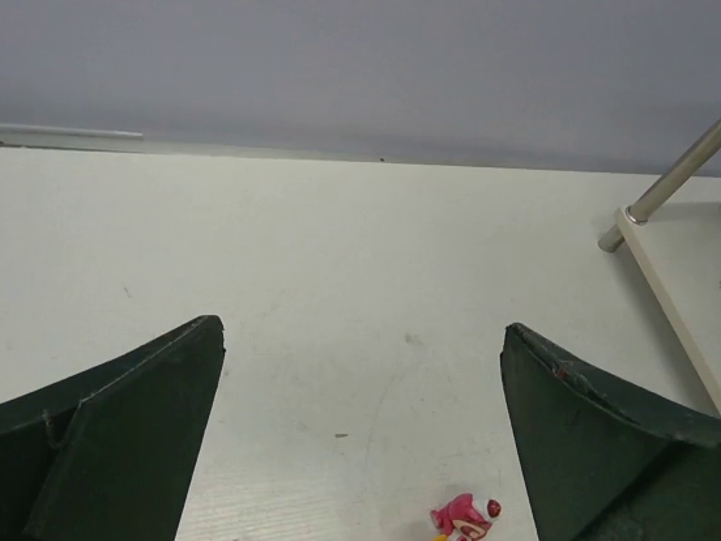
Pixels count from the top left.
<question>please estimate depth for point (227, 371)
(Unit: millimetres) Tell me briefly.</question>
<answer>Point (227, 371) appears at a camera distance of 495 millimetres.</answer>
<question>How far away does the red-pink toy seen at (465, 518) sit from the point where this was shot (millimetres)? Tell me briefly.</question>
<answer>The distance from the camera to the red-pink toy seen at (465, 518) is 414 millimetres.</answer>
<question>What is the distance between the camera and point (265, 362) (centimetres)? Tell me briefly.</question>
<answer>Point (265, 362) lies at roughly 50.6 centimetres from the camera.</answer>
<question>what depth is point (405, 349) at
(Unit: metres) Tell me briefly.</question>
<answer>In this image, the depth of point (405, 349) is roughly 0.543 metres.</answer>
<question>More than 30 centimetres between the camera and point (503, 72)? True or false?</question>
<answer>true</answer>
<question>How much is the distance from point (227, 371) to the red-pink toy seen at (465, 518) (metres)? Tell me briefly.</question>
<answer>The distance from point (227, 371) to the red-pink toy seen at (465, 518) is 0.250 metres.</answer>
